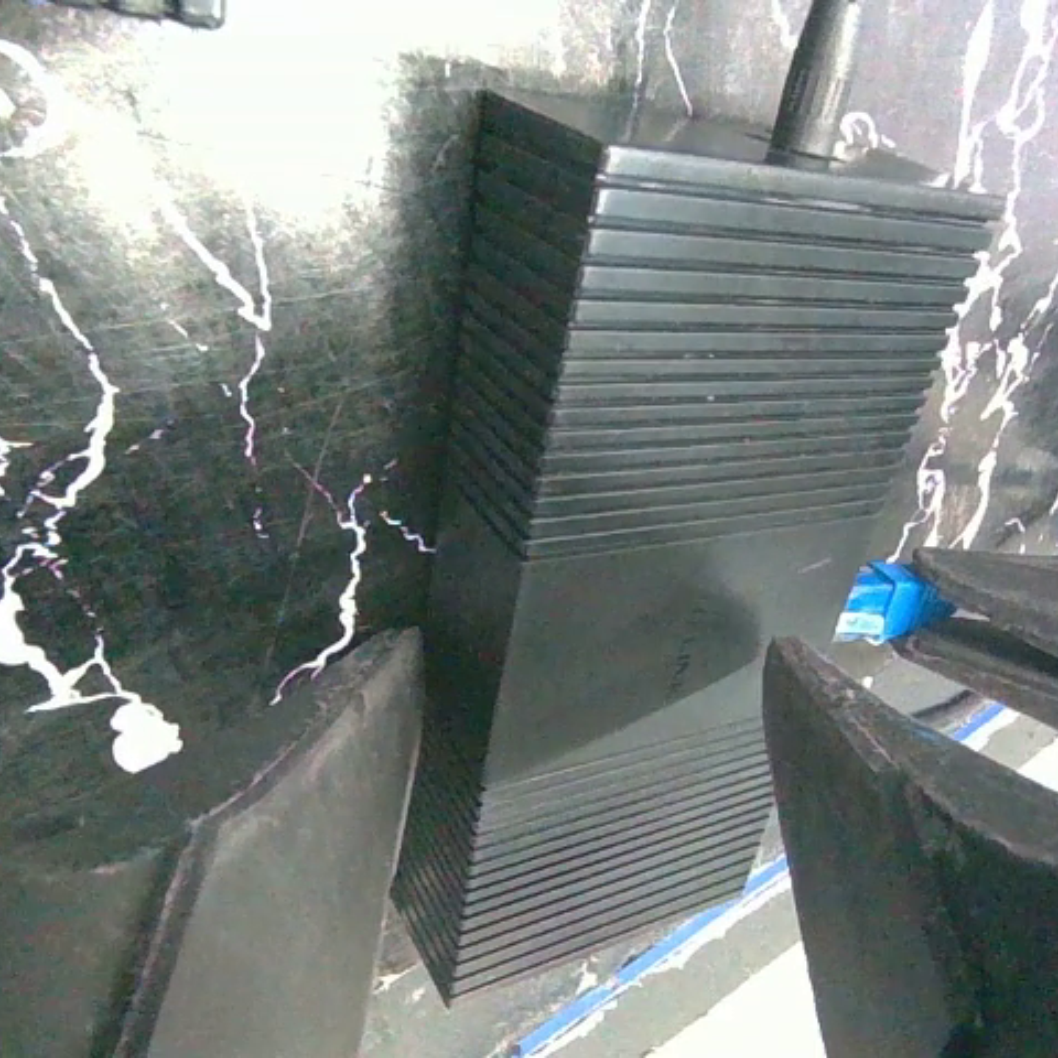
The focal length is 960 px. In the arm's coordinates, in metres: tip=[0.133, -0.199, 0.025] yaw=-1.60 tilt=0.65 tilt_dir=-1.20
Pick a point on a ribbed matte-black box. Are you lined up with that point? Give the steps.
Ribbed matte-black box: at (677, 441)
Spot straight below the gripper: (587, 651)
Offset right in the image ≈ 0.008 m
Offset up in the image ≈ 0.040 m
Image right, in the arm's axes = (cos(yaw), sin(yaw)) = (cos(-1.60), sin(-1.60)) = (-0.029, -1.000)
Image up, in the arm's axes = (-sin(yaw), cos(yaw)) = (1.000, -0.029)
Move = offset right · image right + offset up · image up = 0.008 · (-0.029, -1.000) + 0.040 · (1.000, -0.029) = (0.040, -0.009) m
Target = tip + move = (0.133, -0.199) + (0.040, -0.009) = (0.173, -0.208) m
Length of the move = √(0.040² + (-0.009)²) = 0.041 m
Lined up (within 0.02 m)? 0.041 ≥ 0.02, so no
